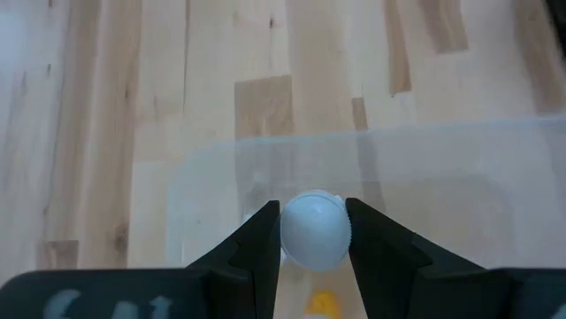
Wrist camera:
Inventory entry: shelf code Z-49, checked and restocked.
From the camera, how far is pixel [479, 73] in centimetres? 20.1 centimeters
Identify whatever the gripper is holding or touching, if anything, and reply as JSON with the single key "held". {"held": "round white object"}
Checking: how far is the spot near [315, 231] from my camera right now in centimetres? 9.7 centimeters
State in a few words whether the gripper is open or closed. Closed on something
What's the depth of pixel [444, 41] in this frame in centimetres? 21.0 centimeters
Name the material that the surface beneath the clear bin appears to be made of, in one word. Wood
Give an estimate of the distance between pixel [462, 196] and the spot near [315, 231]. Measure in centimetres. 13.8 centimeters
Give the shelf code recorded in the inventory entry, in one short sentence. The shelf code is Z-49.
